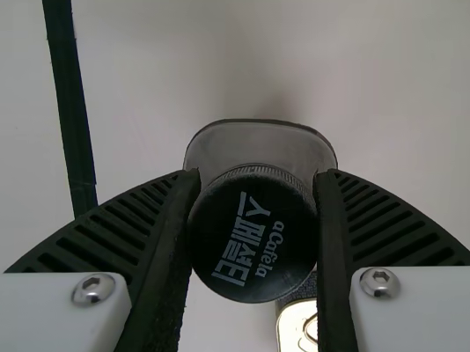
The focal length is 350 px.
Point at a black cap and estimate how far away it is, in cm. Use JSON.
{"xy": [253, 241], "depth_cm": 9.6}
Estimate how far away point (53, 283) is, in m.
0.062
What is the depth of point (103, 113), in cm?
24.9
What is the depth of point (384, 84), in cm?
25.7
